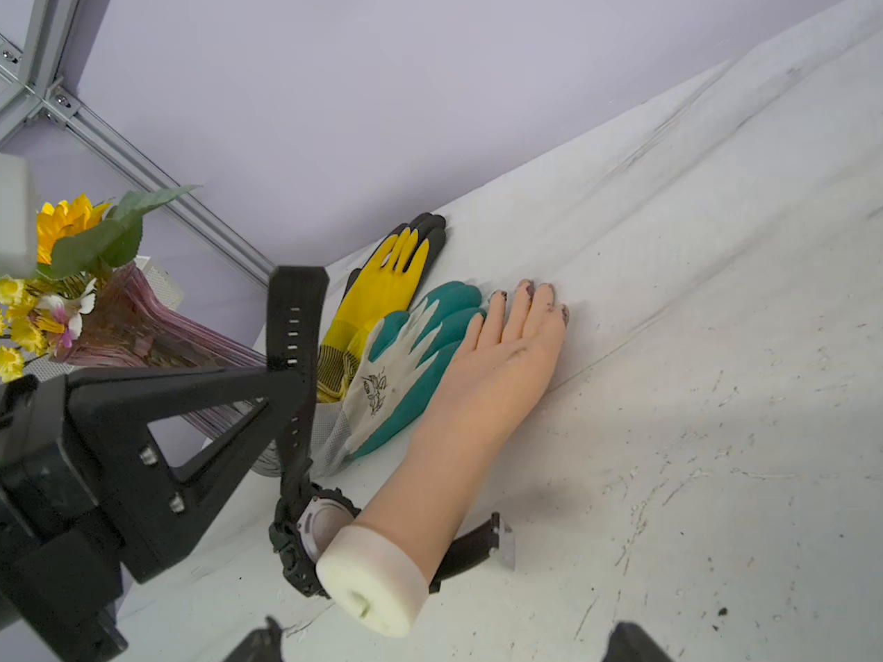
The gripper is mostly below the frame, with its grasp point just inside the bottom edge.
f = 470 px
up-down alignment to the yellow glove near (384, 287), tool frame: 5 cm down
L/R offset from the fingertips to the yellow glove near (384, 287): 6 cm to the left
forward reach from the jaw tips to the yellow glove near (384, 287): 43 cm
